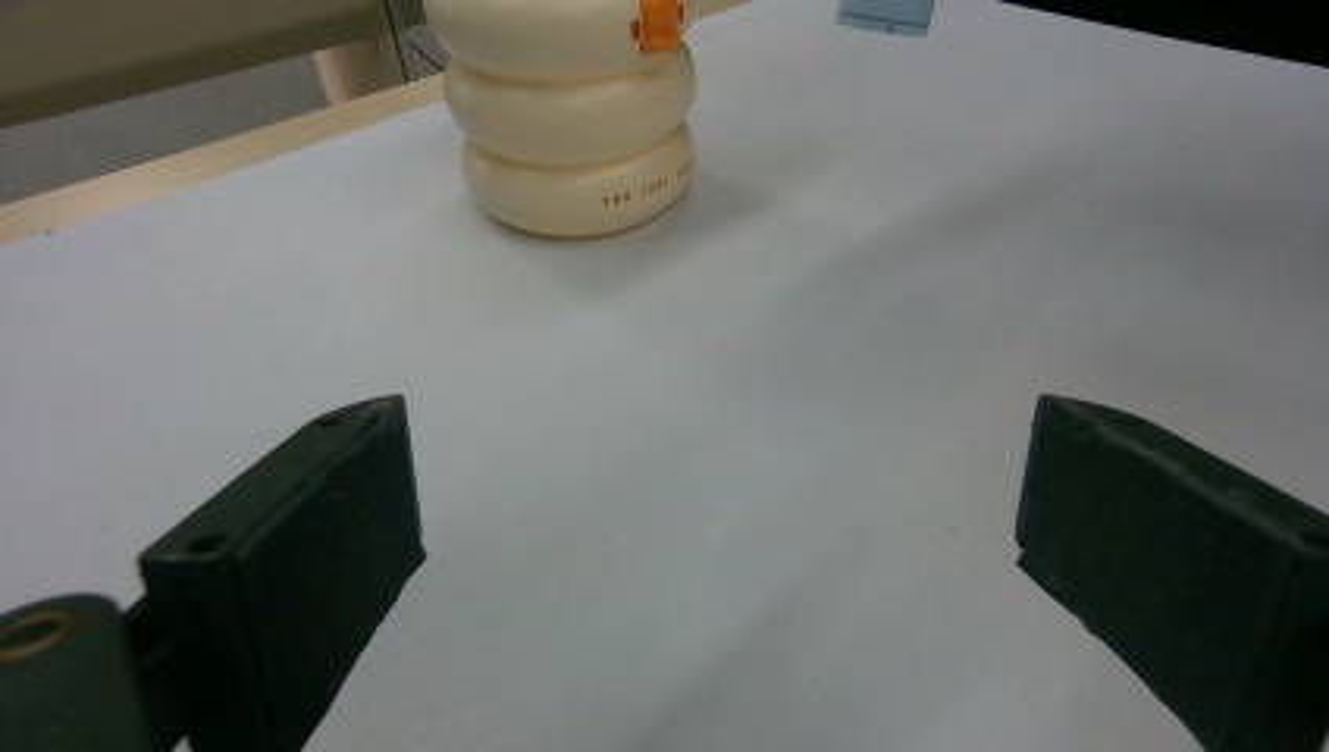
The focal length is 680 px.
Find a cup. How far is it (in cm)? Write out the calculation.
Location: (572, 133)
Edge pixels: (456, 119), (688, 119)
Apparent span = 688 − 456 = 232 px
Actual span ≈ 9.1 cm
Depth = focal length × actual span / apparent span = 680 × 9.1 / 232 = 26.7 cm
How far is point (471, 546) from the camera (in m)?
0.187
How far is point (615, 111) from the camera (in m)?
0.250
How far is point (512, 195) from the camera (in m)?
0.273
